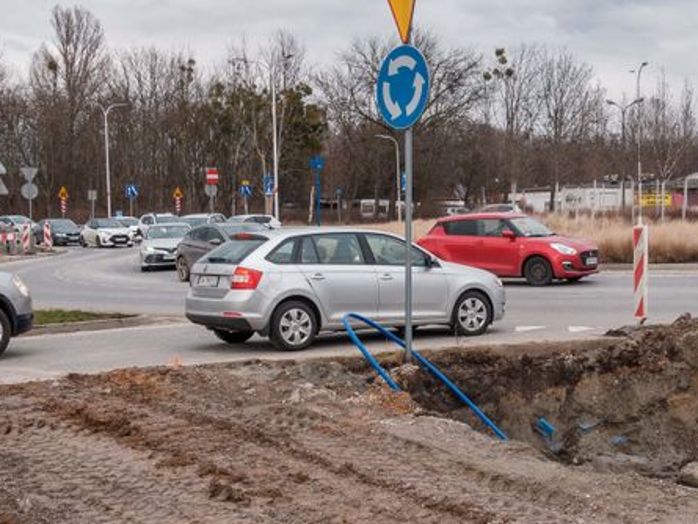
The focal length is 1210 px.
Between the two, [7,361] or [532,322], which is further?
[532,322]

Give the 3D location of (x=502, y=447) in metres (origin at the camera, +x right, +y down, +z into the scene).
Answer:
(1.14, 1.38, 8.82)

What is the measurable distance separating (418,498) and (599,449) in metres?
5.27

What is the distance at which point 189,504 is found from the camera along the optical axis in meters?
7.12

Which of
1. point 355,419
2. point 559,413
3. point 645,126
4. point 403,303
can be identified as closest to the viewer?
point 355,419

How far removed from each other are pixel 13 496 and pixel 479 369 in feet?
20.9

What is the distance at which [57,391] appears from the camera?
34.7 feet

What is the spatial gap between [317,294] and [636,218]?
92.5 ft

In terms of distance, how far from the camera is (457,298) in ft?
49.8

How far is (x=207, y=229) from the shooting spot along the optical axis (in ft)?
117

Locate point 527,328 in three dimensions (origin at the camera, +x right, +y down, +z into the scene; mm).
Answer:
(2431, 907, 16191)

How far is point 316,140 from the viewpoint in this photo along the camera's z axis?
79508 mm

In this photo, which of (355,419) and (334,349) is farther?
(334,349)

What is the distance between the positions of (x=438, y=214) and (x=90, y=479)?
6593cm

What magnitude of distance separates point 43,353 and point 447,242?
13.8 metres

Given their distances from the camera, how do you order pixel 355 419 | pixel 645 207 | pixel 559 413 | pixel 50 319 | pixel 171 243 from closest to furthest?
pixel 355 419
pixel 559 413
pixel 50 319
pixel 171 243
pixel 645 207

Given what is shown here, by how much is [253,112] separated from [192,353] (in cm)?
6816

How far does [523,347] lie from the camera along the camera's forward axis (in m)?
13.4

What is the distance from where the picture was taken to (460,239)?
2695cm

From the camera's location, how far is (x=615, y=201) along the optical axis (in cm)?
7199

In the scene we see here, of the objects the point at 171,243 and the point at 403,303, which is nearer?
the point at 403,303

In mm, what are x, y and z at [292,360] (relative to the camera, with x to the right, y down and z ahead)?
(-590, 1053, 12916)

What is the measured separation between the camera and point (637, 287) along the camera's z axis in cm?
1634
